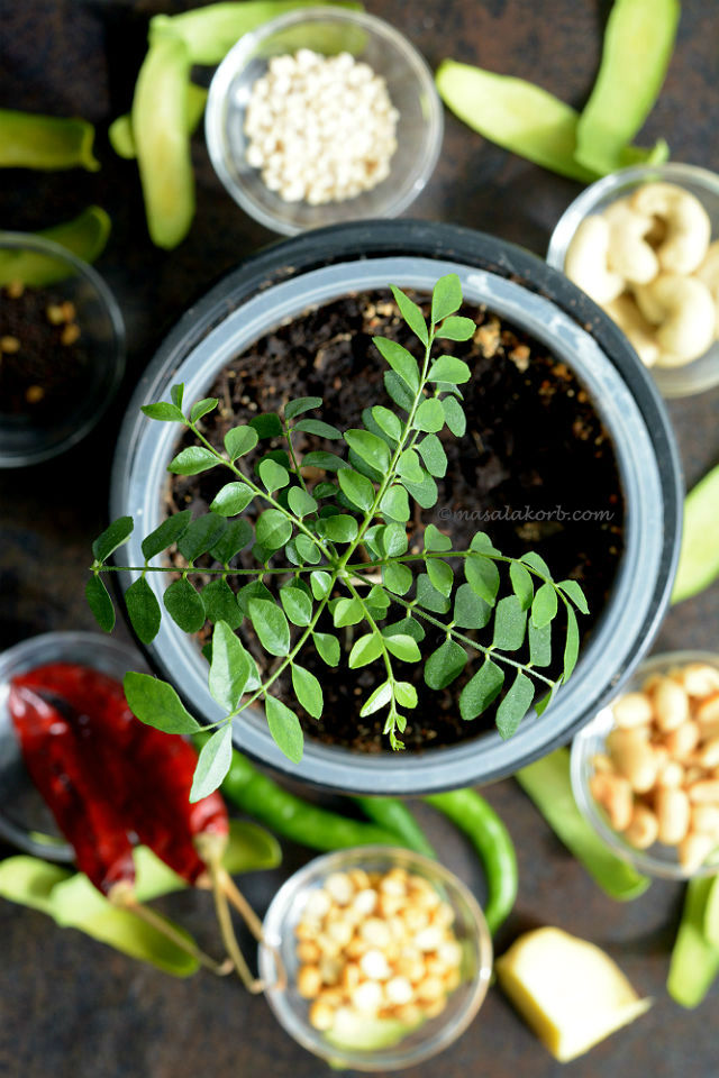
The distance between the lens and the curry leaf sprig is 34.0 cm.
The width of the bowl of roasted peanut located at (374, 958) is 8.1 cm.
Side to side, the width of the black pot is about 15.7 cm.
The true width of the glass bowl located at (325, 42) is 8.3 cm.
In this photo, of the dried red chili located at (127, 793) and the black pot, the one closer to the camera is the black pot.
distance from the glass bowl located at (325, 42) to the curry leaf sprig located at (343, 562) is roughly 24.9 cm
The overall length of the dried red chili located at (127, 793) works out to 13.8 cm.
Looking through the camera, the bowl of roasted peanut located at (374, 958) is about 50.8 cm away.
